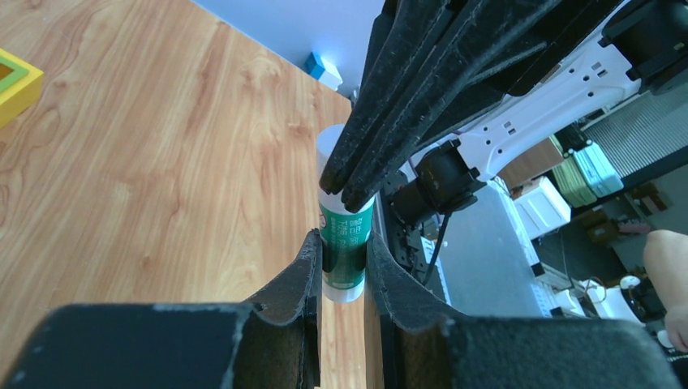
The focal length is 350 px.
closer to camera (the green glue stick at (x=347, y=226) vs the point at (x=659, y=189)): The green glue stick at (x=347, y=226)
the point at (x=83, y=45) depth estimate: 0.35m
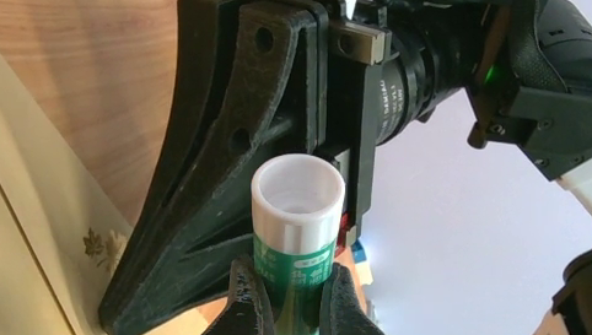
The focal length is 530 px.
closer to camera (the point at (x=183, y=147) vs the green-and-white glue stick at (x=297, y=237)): The green-and-white glue stick at (x=297, y=237)
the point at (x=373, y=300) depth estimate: 0.91m
